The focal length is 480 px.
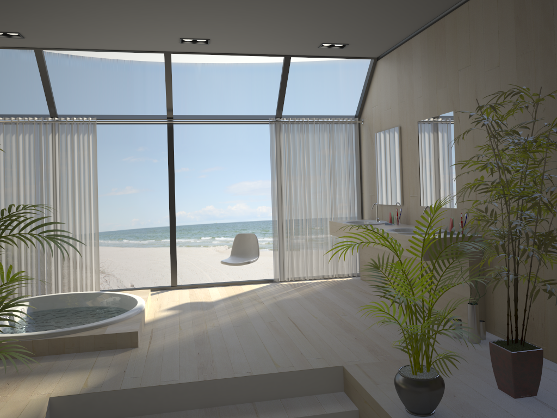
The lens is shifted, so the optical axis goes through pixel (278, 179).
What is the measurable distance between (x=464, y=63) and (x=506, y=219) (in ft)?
4.51

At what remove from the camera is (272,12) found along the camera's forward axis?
13.9 feet

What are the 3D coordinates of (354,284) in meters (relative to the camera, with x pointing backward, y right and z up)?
(-5.89, 0.94, -1.28)

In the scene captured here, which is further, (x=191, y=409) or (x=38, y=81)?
(x=38, y=81)

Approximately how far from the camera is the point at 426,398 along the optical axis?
7.96ft

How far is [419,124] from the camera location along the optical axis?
16.1 feet

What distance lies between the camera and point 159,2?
13.0 feet

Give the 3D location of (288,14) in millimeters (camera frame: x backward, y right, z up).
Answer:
(-4315, 90, 1479)

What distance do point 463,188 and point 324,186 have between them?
3.40m

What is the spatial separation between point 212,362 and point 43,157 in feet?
11.4

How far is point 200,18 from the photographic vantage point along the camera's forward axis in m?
4.33

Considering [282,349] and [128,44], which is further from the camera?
[128,44]

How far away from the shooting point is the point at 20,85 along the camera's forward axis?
551 inches

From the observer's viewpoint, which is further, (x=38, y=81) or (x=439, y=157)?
(x=38, y=81)

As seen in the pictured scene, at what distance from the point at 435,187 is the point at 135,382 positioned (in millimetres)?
3119

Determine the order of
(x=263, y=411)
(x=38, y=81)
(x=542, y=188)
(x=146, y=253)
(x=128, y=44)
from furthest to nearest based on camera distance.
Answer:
1. (x=146, y=253)
2. (x=38, y=81)
3. (x=128, y=44)
4. (x=263, y=411)
5. (x=542, y=188)

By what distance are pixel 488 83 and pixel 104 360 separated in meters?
3.58

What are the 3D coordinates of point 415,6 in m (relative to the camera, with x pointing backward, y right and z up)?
(-4.21, 1.20, 1.51)

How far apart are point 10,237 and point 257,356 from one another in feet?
11.8

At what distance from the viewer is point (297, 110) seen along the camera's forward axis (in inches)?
647

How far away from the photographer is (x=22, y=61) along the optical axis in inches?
553

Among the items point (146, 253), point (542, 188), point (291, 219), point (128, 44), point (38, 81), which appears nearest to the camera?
point (542, 188)

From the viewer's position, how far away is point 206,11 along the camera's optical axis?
4.17 metres
